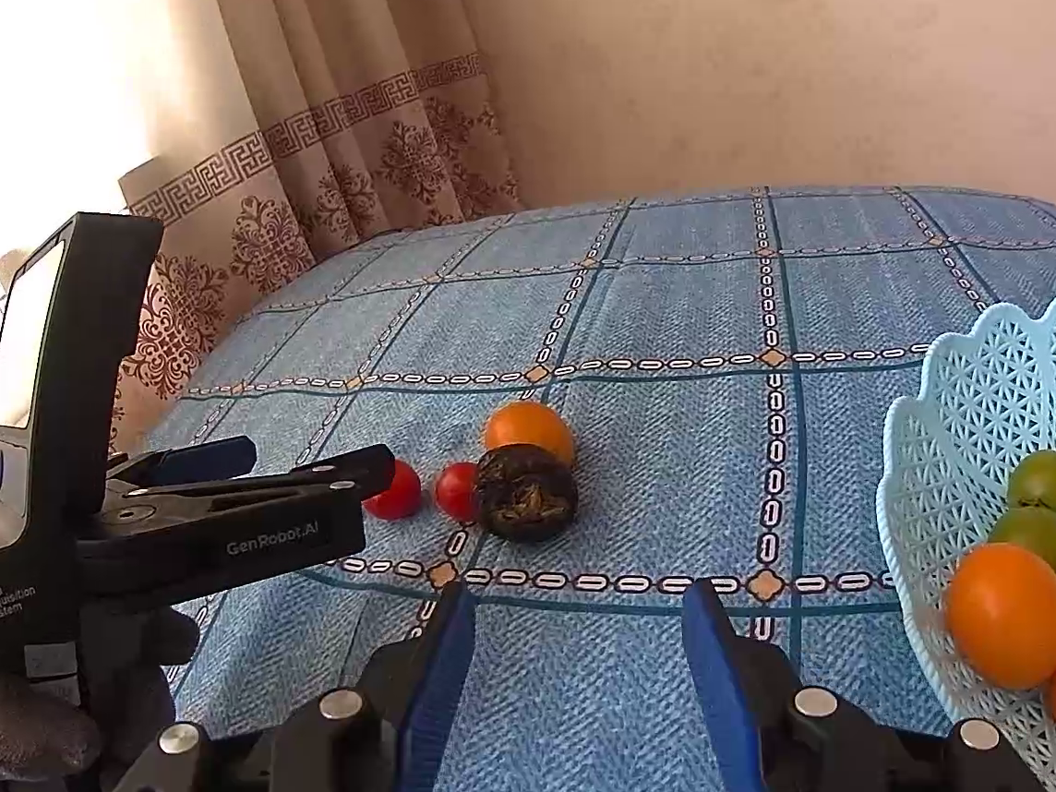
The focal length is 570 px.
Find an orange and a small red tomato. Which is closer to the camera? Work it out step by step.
Orange: at (1006, 608), depth ~ 11.3 cm
Small red tomato: at (406, 496), depth ~ 25.0 cm
Compare the depths: 11.3 < 25.0
Closer to the camera: orange
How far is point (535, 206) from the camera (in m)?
1.175
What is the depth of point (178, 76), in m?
0.418
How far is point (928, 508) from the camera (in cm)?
15.6
